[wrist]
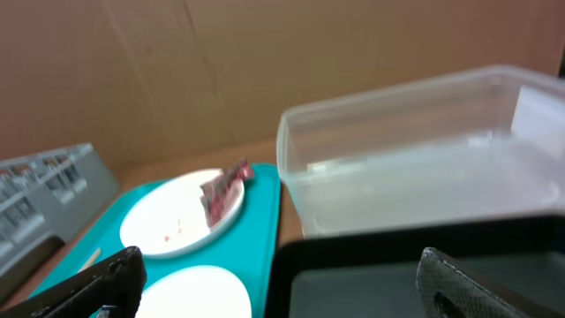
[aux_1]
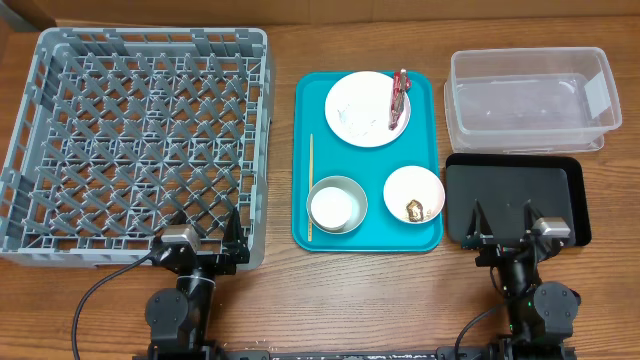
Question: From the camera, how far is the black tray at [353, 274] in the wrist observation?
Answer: 28.2 centimeters

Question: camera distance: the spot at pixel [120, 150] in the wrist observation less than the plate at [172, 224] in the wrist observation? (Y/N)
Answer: N

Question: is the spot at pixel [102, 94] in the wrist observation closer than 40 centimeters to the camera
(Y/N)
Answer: N

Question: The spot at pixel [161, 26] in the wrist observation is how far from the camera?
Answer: 53.2 centimeters

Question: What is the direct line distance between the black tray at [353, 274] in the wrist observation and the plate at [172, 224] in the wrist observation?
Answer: 26.7 centimeters

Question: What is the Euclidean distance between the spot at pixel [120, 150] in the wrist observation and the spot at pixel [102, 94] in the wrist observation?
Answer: 13.4 centimeters

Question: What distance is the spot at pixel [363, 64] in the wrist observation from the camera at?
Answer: 55.8 centimeters

